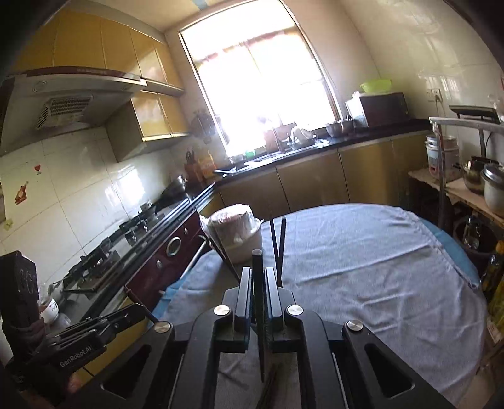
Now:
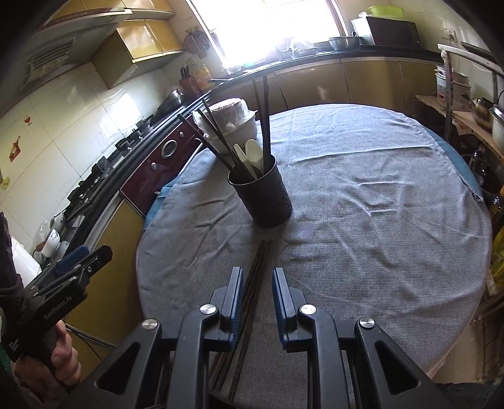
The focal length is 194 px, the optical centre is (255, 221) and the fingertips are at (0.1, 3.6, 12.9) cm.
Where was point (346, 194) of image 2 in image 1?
[351, 316]
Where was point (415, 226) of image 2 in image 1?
[414, 337]
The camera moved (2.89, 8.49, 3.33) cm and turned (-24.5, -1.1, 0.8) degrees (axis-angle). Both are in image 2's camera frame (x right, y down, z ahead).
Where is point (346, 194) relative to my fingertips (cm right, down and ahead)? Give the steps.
Match in image 1: (351, 316)
Lens distortion: too large to triangulate
Depth by eye ≈ 31.6 cm
Right of the camera ≈ 16.1 cm
Down from the camera ≈ -4.9 cm
Offset = (right, down, depth) − fingertips = (16.1, -4.9, 31.6) − (0.1, 3.6, 12.9) = (16.0, -8.5, 18.7) cm
Would the fingertips close on that exact spot? no
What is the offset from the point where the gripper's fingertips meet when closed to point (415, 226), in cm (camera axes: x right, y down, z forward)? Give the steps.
Match in image 1: (414, 337)
Lens distortion: too large to triangulate
Depth by eye ≈ 22.0 cm
Right of the camera ≈ 24.4 cm
Down from the camera ≈ 0.8 cm
Offset = (right, down, depth) − fingertips = (24.4, 0.8, 22.0) − (0.1, 3.6, 12.9) = (24.3, -2.8, 9.1) cm
Would the fingertips close on that exact spot? no
